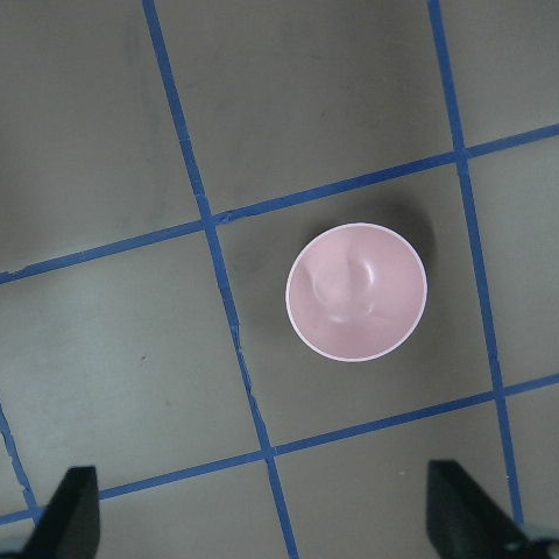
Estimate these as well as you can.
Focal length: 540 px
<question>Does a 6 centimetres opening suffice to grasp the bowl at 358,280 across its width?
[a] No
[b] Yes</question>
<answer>[a]</answer>
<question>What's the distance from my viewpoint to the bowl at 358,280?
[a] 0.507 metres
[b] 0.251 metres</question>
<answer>[a]</answer>
